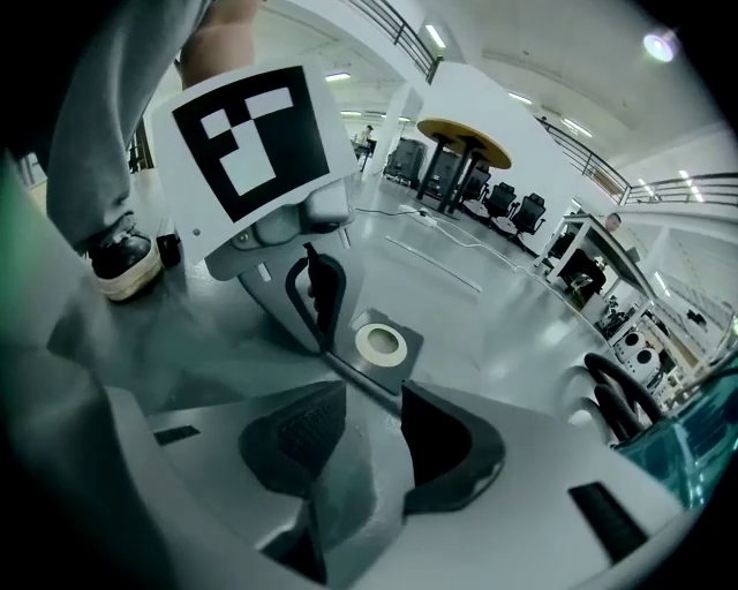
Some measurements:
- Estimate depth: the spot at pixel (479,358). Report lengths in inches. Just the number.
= 9.4
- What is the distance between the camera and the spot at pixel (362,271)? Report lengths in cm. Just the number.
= 15.9
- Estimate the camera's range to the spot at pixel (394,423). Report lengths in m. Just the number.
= 0.147
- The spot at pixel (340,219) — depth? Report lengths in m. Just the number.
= 0.115
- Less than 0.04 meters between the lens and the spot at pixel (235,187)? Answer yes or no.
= No.
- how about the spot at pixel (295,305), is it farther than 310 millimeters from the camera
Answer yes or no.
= No.
